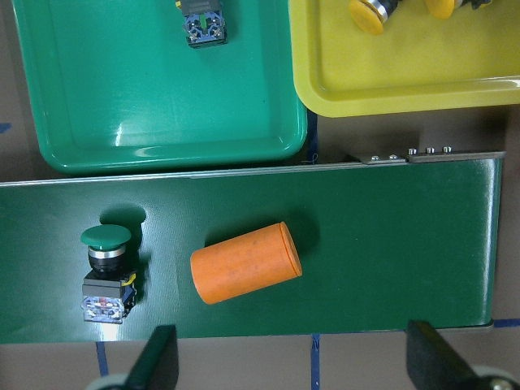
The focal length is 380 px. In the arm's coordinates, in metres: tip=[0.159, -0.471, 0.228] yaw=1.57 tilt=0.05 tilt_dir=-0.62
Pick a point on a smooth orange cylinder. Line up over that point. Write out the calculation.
Smooth orange cylinder: at (255, 260)
Spot straight below the gripper: (282, 244)
Offset right in the picture ≈ -0.021 m
Offset up in the picture ≈ -0.013 m
Picture right, in the arm's axes = (cos(yaw), sin(yaw)) = (cos(1.57), sin(1.57)) = (0.001, 1.000)
Picture up, in the arm's axes = (-sin(yaw), cos(yaw)) = (-1.000, 0.001)
Move = offset right * picture right + offset up * picture up = -0.021 * (0.001, 1.000) + (-0.013) * (-1.000, 0.001) = (0.013, -0.021) m
Target = tip + move = (0.159, -0.471) + (0.013, -0.021) = (0.172, -0.492) m
Distance to move = sqrt(0.013^2 + (-0.021)^2) = 0.025 m
Lined up to begin with (within 0.02 m)? 0.025 >= 0.02, so no
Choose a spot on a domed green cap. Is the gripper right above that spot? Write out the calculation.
Domed green cap: at (103, 237)
Spot straight below the gripper: (282, 244)
Offset right in the picture ≈ -0.147 m
Offset up in the picture ≈ 0.001 m
Picture right, in the arm's axes = (cos(yaw), sin(yaw)) = (cos(1.57), sin(1.57)) = (0.001, 1.000)
Picture up, in the arm's axes = (-sin(yaw), cos(yaw)) = (-1.000, 0.001)
Move = offset right * picture right + offset up * picture up = -0.147 * (0.001, 1.000) + 0.001 * (-1.000, 0.001) = (-0.001, -0.147) m
Target = tip + move = (0.159, -0.471) + (-0.001, -0.147) = (0.158, -0.618) m
Distance to move = sqrt((-0.001)^2 + (-0.147)^2) = 0.147 m
Lined up (within 0.02 m)? 0.147 >= 0.02, so no
